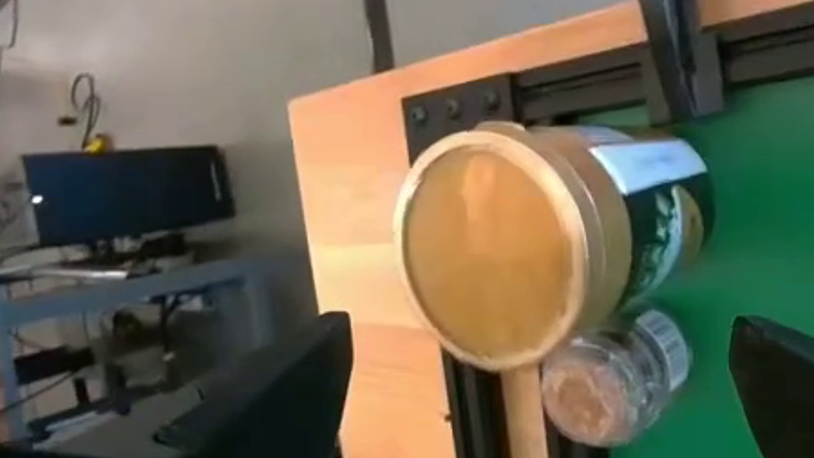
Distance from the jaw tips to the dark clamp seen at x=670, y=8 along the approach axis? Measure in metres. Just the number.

0.096

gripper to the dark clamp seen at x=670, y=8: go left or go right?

right

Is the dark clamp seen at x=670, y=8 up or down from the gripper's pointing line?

up

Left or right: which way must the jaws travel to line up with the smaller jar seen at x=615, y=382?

right

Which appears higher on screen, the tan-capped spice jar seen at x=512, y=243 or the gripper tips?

the tan-capped spice jar seen at x=512, y=243

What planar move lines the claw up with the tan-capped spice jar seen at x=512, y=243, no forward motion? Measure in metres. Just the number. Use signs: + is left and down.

[0.001, -0.009]

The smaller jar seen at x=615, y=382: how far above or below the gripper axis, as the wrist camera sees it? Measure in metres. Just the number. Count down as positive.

0.052

